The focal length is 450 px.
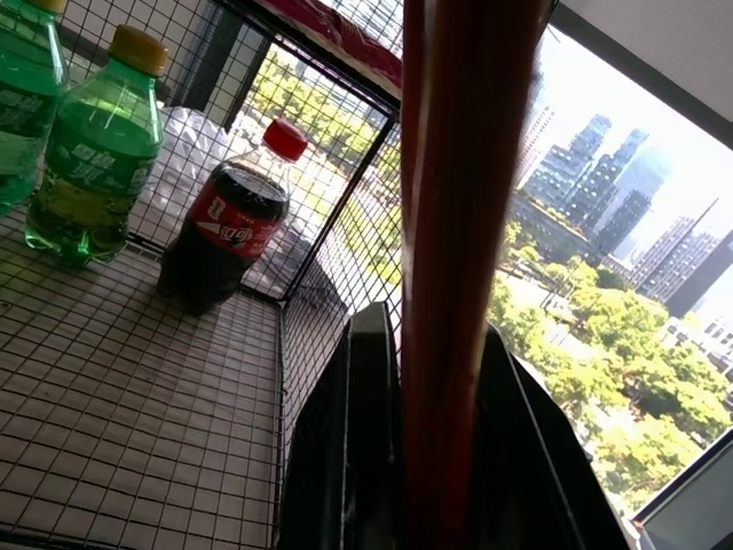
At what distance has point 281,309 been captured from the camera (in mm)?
413

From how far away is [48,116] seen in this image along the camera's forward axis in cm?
28.0

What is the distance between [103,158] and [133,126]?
1.04 inches

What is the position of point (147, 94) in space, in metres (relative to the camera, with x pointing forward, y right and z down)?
(0.278, -0.130, -0.110)

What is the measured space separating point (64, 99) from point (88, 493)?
216mm

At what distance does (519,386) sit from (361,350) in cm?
2.6

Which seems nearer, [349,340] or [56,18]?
[349,340]

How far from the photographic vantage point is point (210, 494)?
0.742ft

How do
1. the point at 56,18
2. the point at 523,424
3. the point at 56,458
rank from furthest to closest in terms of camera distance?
the point at 56,18
the point at 56,458
the point at 523,424

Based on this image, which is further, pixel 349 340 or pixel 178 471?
pixel 178 471

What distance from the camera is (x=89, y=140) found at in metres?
0.26

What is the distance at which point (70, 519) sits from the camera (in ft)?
0.60

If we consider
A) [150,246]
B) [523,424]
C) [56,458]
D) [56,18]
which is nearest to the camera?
[523,424]

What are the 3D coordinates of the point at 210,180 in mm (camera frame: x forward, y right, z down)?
(310, -102, -64)

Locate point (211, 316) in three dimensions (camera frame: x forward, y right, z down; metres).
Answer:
(0.354, -0.115, 0.033)

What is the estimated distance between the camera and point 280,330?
0.39 meters

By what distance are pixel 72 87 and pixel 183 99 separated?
0.43 m

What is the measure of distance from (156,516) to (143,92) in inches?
9.24

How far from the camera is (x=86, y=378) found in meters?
0.24

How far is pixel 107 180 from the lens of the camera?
27.5 centimetres

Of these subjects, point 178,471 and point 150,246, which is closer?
point 178,471

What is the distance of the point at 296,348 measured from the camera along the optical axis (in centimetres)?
37.3

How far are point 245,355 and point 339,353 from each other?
0.27 meters
